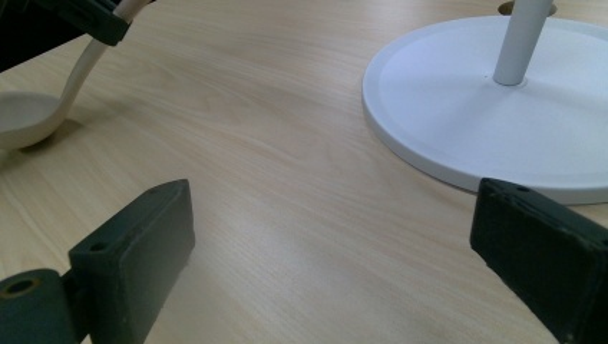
Question: How much greater is the camera distance to point (393, 125) than to point (179, 255)? Tell me briefly.
Answer: About 12.8cm further away.

Question: Is point (164, 99) in excess of 50cm from the lens? Answer yes or no.
Answer: no

Question: Does the camera see point (276, 198) at a greater distance than point (420, 293)? Answer yes or no.
Answer: yes

Question: Tell me whether point (572, 298) is closer to the camera than point (499, 184). Answer yes or no.
Answer: yes

Question: I want to know how far point (420, 293) is from point (499, 184). Tell me briefly.
Answer: About 7.6cm apart.

Question: Distance between point (393, 125) and point (276, 198) please
Tell me briefly.
Answer: Roughly 9.2cm in a straight line.

Question: How far would I have to move to get from point (164, 99) to point (572, 298) in a straight line? Tell me briefly.
Answer: Around 32.3cm, point to point.

